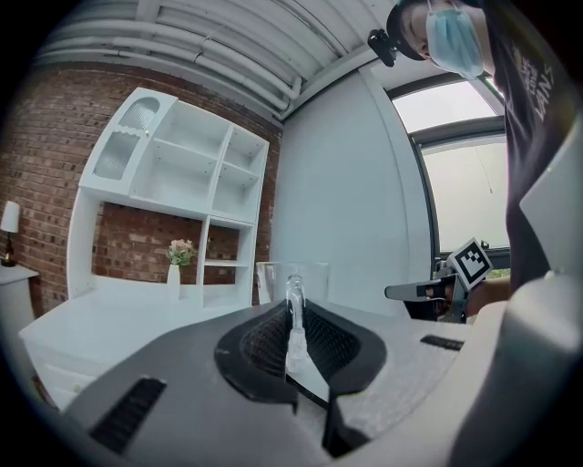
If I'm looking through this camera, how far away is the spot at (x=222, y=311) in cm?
Approximately 62.5 centimetres.
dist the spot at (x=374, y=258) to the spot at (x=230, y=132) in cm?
Roughly 114.3 centimetres in a straight line.
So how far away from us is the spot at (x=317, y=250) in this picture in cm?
Roughly 88.3 centimetres.
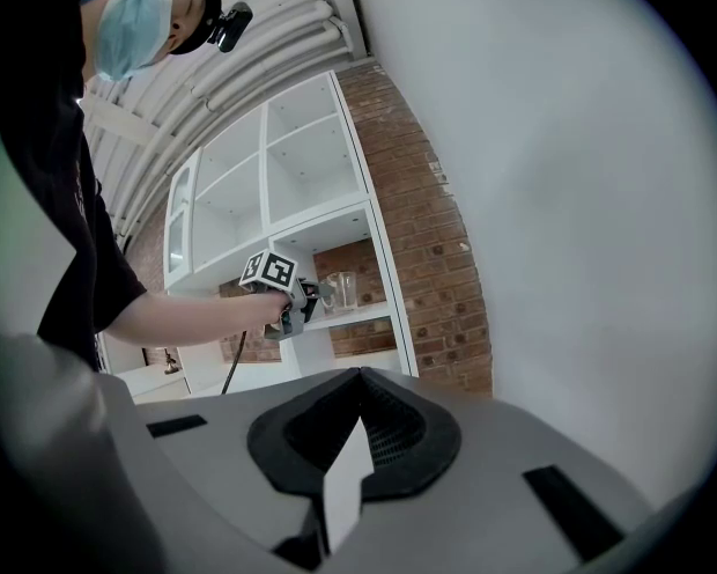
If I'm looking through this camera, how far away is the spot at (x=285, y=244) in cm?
Approximately 48.2 centimetres.
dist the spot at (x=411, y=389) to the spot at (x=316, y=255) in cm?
Roughly 71.8 centimetres in a straight line.
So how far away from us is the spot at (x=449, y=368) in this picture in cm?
Roughly 62.5 centimetres.
